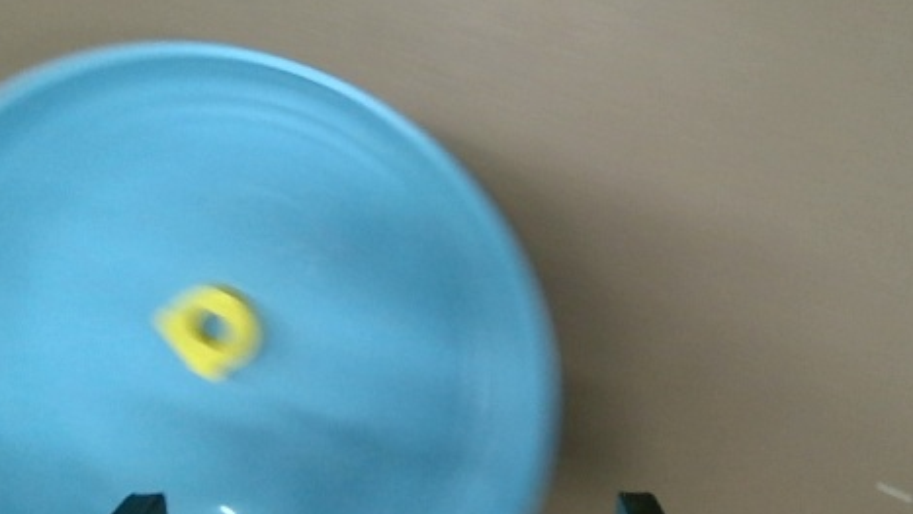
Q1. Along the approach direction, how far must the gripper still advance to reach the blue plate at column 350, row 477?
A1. ~70 millimetres

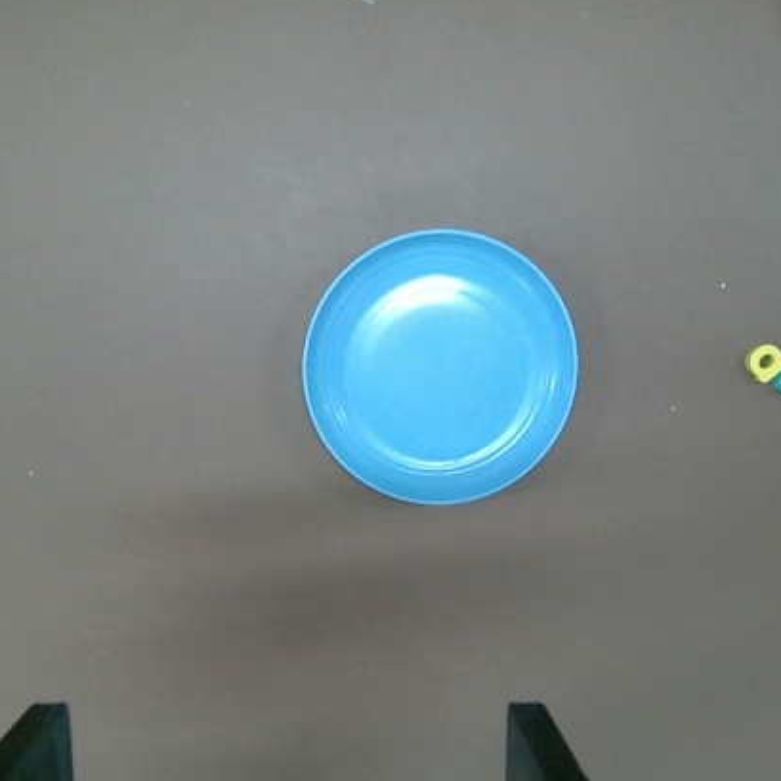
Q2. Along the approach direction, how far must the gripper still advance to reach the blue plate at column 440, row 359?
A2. ~392 millimetres

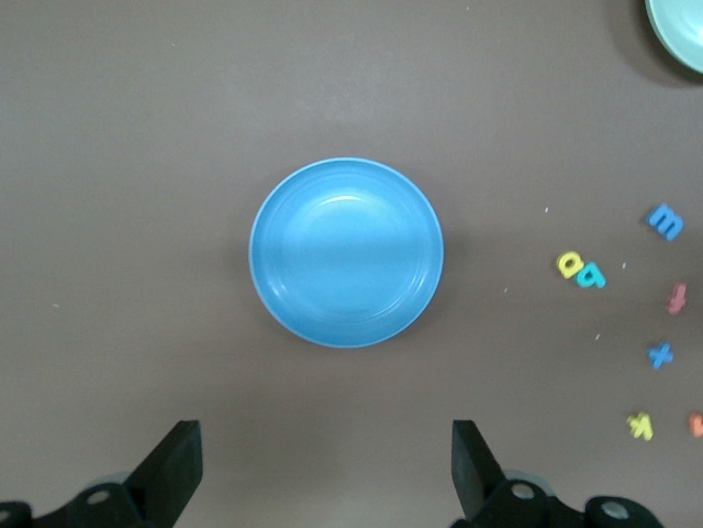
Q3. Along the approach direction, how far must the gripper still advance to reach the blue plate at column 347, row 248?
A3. ~292 millimetres

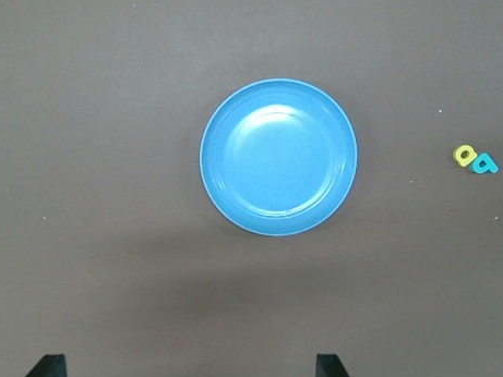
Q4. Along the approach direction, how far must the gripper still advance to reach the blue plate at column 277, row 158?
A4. ~393 millimetres

